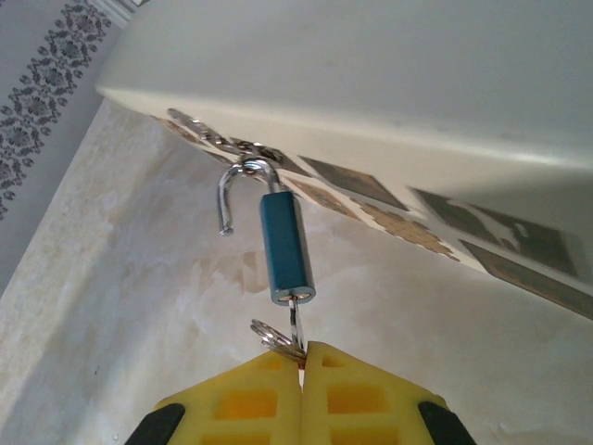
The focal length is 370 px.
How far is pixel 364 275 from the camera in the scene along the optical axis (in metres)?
0.133

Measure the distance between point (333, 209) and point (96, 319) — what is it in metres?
0.213

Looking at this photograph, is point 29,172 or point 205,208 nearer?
point 205,208

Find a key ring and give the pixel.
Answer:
(275, 338)

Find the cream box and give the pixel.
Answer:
(371, 74)

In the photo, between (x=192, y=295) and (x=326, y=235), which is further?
(x=192, y=295)

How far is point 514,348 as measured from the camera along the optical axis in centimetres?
9.4

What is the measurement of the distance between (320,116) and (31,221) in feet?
2.207

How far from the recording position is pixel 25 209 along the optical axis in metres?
0.579

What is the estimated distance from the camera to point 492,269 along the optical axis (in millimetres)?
97

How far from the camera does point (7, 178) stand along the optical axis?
1.850ft

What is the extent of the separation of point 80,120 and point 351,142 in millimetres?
711

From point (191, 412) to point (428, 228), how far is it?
6.9 cm

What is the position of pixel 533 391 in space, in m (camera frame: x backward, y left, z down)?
(-0.088, -0.058, 0.040)

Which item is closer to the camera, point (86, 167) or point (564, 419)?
point (564, 419)

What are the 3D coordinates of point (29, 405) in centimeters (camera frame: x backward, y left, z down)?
(-28.3, 21.0, 14.0)

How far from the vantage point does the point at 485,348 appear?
0.322 ft

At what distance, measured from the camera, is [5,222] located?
561 mm

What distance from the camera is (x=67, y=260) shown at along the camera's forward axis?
0.373m

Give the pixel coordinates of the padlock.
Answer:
(285, 250)
